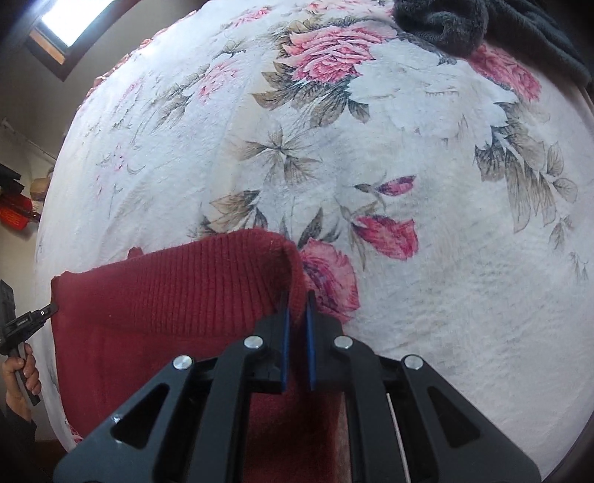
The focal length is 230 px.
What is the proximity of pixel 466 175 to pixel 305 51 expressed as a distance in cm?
21.8

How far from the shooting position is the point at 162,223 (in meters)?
0.195

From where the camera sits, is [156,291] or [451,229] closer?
[451,229]

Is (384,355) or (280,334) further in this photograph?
(384,355)

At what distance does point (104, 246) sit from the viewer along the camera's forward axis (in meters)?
0.232

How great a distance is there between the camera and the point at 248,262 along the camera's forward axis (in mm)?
128

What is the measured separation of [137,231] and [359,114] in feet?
0.811

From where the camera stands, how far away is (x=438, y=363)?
9.2cm

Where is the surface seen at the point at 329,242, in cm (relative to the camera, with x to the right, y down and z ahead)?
(1.7, -0.1, 13.2)

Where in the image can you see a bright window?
(70, 22)

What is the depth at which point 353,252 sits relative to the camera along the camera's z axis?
4.90 inches

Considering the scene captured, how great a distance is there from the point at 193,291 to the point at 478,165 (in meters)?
0.200

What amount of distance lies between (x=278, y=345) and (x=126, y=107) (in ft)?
2.048

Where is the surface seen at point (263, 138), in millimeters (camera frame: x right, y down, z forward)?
(-30, -88, 174)

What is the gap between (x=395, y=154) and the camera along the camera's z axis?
12.7cm

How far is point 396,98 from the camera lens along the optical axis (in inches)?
5.41

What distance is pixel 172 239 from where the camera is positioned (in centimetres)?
18.5

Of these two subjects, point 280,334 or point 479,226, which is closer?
point 280,334
